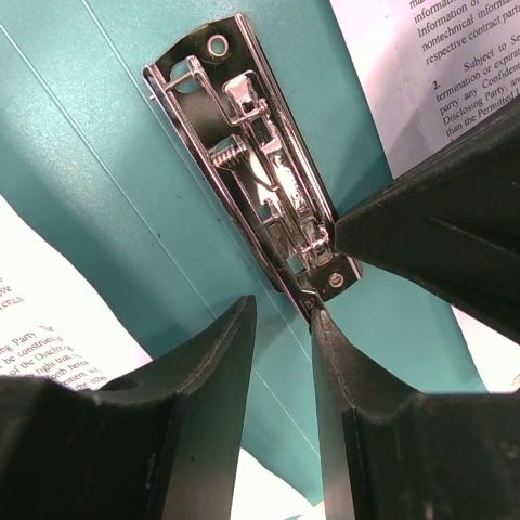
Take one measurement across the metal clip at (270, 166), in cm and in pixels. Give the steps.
Actual span ≈ 3.1 cm
Endpoints: (216, 191), (305, 150)
Span in the image = √((305 - 216)² + (191 - 150)²) = 98 px
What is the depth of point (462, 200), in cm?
11.1
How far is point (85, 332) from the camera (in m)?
0.139
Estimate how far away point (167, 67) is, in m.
0.116
